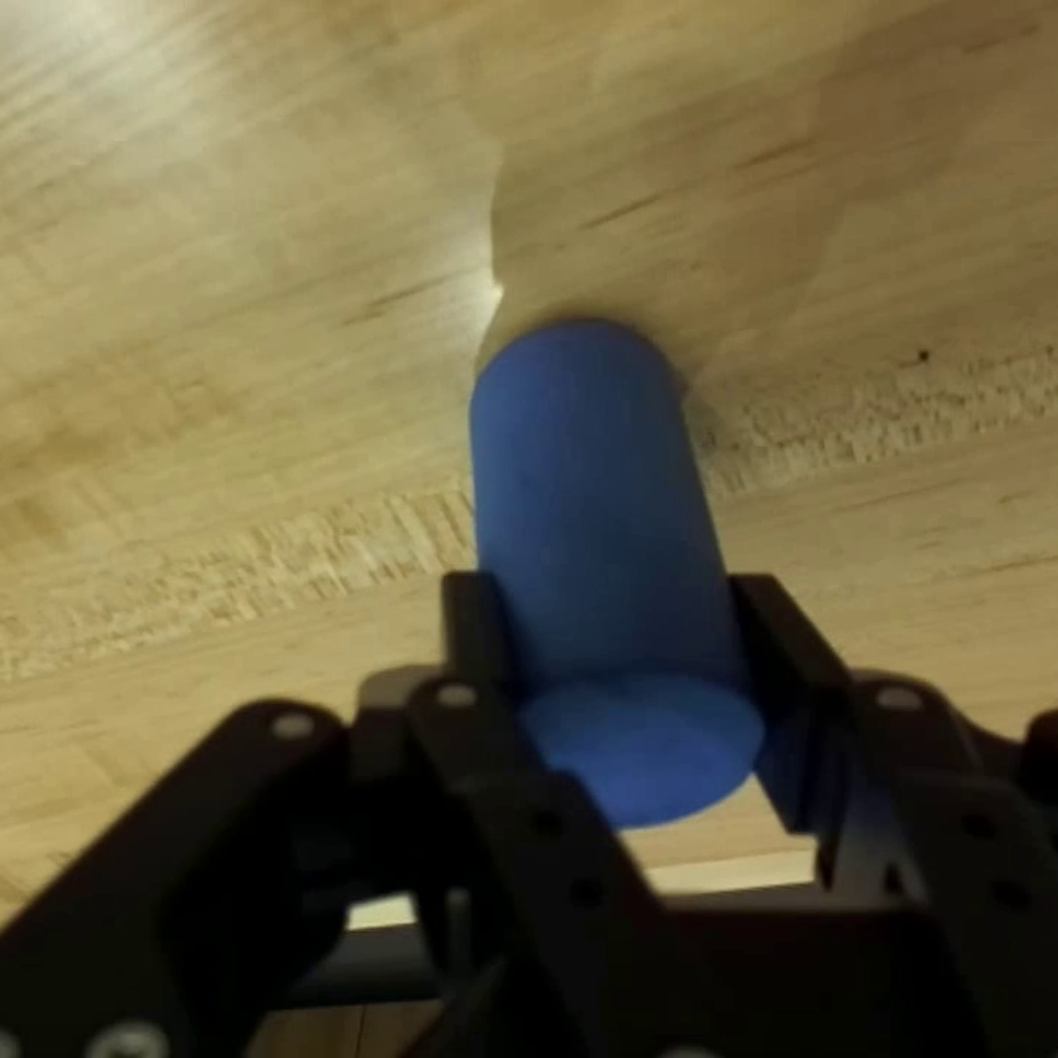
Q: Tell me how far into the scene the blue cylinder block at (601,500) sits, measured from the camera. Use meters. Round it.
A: 0.16 m.
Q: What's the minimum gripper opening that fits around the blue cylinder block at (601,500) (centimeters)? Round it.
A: 3 cm.
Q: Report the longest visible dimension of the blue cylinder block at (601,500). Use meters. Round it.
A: 0.08 m.
